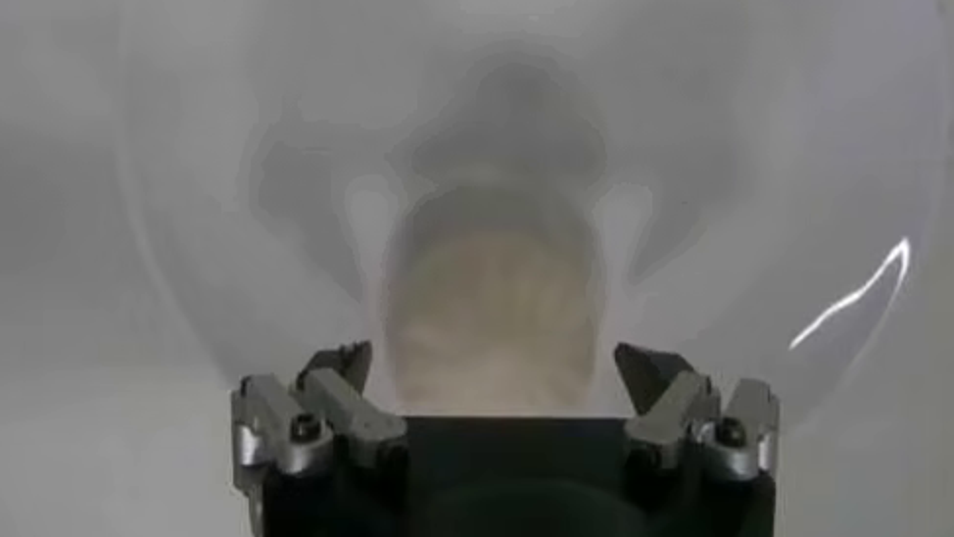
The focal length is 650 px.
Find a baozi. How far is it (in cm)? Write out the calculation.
Position in the image: (492, 302)
Edge pixels: (386, 298), (604, 298)
Size in pixels = 604 - 386 = 218 px
Real size ≈ 8.7 cm
Distance = focal length · real size / size in pixels = 650 · 8.7 / 218 = 25.9 cm
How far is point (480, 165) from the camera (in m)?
0.259
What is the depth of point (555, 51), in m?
0.261
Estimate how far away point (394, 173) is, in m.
0.256
